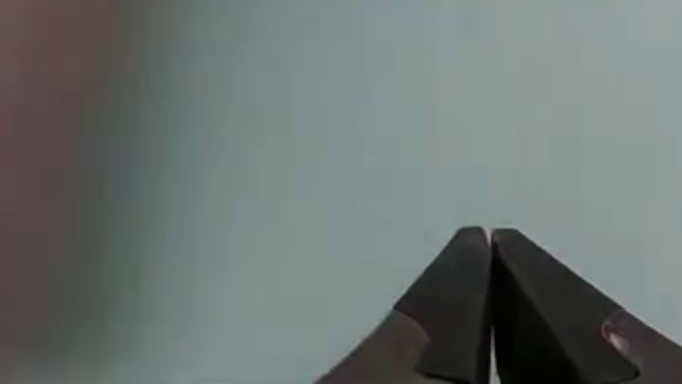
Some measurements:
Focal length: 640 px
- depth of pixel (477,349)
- It's roughly 0.066 m from the lens.
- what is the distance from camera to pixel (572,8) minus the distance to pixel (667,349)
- Estimated 0.150 m.
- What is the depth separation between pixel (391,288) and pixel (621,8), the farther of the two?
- Pixel (621,8) sits 0.043 m further back.
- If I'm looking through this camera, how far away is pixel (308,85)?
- Roughly 0.190 m.
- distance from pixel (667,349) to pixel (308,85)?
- The distance is about 0.143 m.
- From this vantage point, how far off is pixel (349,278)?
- Roughly 0.173 m.
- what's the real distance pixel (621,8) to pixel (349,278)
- Around 0.140 m.
